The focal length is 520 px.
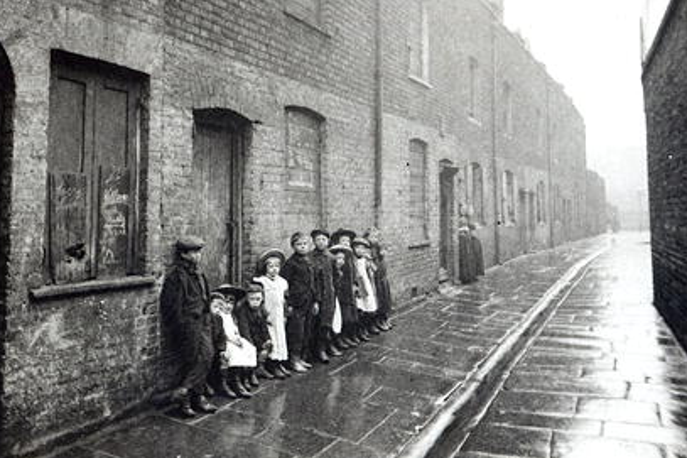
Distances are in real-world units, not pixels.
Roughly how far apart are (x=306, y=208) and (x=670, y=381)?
4707mm

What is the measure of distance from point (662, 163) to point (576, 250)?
16833 mm

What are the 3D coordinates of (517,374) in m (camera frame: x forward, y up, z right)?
(6.39, -1.67, 1.97)

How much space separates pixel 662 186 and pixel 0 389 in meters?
9.65

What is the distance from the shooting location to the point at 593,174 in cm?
4026

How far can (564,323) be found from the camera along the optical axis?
9319 millimetres

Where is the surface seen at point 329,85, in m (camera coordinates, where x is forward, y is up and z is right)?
(8.01, 2.21, -0.23)

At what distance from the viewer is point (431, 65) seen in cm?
1210

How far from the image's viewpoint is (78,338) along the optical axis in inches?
162

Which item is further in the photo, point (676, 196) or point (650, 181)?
point (650, 181)

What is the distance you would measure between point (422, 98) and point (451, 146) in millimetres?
1947

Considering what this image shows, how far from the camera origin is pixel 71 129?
13.9 feet

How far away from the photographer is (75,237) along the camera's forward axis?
4.26 m

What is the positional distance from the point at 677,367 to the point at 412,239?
5051 millimetres

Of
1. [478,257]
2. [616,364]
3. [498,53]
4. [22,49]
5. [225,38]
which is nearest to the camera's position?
[22,49]

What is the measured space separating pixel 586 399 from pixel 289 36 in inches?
216

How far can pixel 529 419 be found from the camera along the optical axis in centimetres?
493

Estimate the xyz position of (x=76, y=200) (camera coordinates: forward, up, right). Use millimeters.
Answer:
(4268, 248, -2301)

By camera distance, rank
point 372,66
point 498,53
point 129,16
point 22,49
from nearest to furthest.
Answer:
point 22,49
point 129,16
point 372,66
point 498,53

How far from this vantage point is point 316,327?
6615 mm

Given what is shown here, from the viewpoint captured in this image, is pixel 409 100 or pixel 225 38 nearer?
pixel 225 38

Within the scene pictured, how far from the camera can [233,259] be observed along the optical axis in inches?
248

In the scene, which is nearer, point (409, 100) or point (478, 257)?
point (409, 100)
